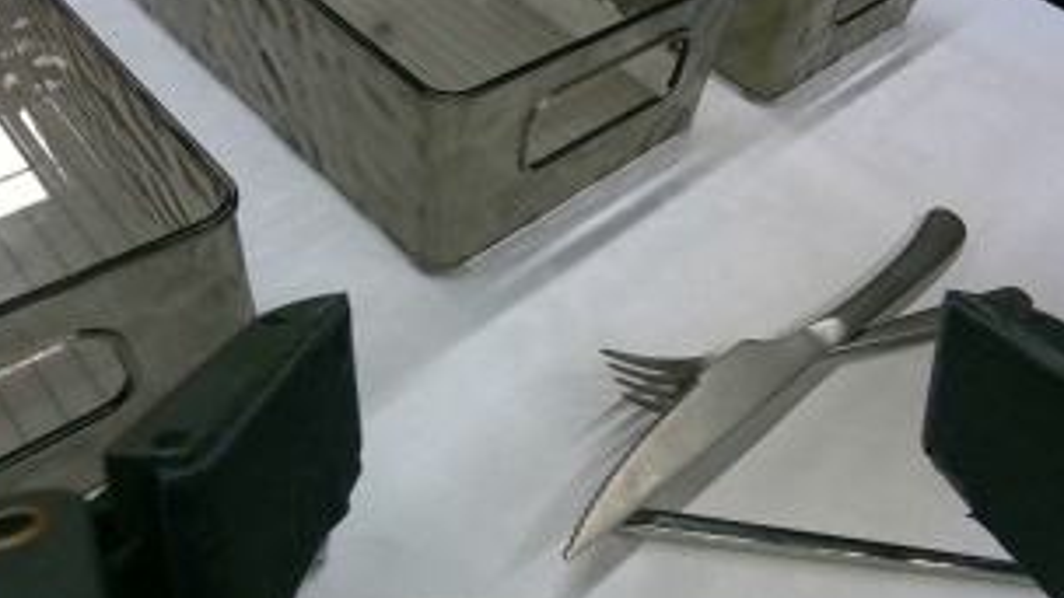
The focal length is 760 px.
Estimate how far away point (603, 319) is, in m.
0.258
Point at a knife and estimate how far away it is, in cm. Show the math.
Location: (761, 365)
Opposite edges: (733, 351), (770, 398)
Span in the image = √((770 - 733)² + (398 - 351)²) = 60 px
Physical span ≈ 1.8 cm
Distance from the camera = focal length · physical span / span in the image = 760 · 1.8 / 60 = 22.8 cm
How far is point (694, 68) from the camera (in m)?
0.298
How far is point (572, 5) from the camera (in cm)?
35.6
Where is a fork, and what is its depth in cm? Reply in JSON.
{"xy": [652, 375], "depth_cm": 23.9}
